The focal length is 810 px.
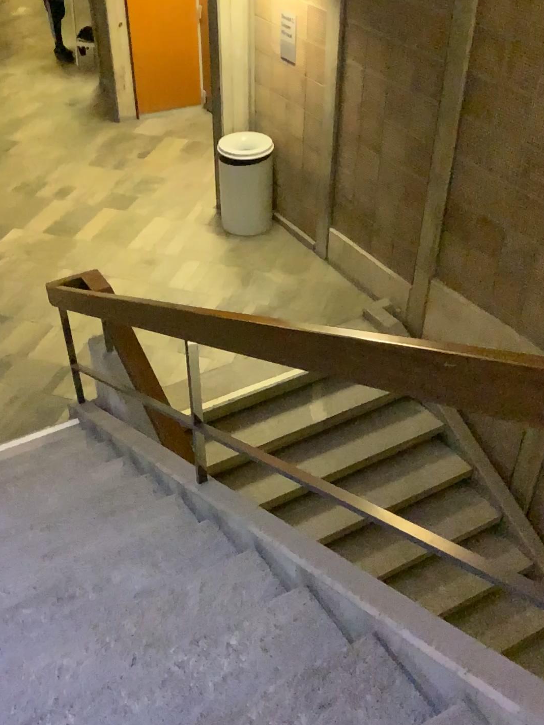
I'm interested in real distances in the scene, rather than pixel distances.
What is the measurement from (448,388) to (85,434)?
337cm

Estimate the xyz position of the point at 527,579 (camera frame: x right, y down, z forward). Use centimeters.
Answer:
(50, 43, 159)

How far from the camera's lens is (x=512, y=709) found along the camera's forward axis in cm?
166

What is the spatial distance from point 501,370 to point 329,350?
0.54 metres

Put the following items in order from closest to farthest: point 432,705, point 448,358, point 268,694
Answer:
1. point 448,358
2. point 432,705
3. point 268,694

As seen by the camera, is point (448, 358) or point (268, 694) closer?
point (448, 358)

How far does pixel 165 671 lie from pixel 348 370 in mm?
1047

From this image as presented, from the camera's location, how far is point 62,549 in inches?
124

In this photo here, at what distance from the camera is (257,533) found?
2.69 meters

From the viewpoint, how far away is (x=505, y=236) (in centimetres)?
481

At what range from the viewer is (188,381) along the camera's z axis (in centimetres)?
288

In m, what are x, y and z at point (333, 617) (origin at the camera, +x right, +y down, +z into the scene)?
(0.17, 0.71, 2.23)

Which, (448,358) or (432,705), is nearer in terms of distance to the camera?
(448,358)

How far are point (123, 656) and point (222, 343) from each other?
97 centimetres

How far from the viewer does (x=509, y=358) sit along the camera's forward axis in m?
1.42

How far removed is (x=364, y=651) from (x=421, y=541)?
1.42ft

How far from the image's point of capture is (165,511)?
327cm

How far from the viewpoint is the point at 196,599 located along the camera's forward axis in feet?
8.42

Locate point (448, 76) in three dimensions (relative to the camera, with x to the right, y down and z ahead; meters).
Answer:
(1.01, -1.65, 4.80)

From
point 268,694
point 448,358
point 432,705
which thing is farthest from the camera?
point 268,694

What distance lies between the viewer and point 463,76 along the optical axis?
15.4ft

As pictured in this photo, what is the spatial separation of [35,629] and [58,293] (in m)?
1.70
